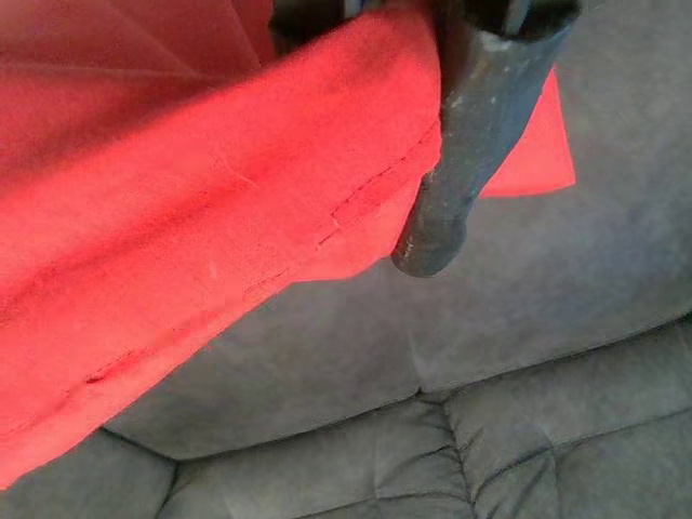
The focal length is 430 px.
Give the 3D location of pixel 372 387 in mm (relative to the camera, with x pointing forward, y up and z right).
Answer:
(674, -195, 37)

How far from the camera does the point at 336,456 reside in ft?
2.342

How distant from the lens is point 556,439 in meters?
0.665

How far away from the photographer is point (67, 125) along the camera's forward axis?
58 mm

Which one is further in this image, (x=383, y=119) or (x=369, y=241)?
(x=369, y=241)

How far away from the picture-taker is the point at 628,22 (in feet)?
1.238

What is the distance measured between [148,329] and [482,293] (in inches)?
19.89

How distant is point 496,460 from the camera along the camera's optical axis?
68.4 centimetres

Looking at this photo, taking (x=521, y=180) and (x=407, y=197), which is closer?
(x=407, y=197)

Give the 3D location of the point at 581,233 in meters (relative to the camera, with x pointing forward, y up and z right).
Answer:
(0.471, 0.036, 0.258)

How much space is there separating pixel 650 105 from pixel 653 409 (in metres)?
0.481

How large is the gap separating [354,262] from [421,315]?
0.486 metres

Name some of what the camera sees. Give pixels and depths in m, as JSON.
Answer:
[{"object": "red cloth", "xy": [205, 194], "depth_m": 0.056}]

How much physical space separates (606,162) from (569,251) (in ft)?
0.366

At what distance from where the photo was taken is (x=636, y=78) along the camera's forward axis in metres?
0.383

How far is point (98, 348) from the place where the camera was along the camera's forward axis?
0.193 feet

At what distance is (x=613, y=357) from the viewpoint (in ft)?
2.226

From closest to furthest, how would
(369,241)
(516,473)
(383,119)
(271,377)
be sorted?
(383,119), (369,241), (271,377), (516,473)
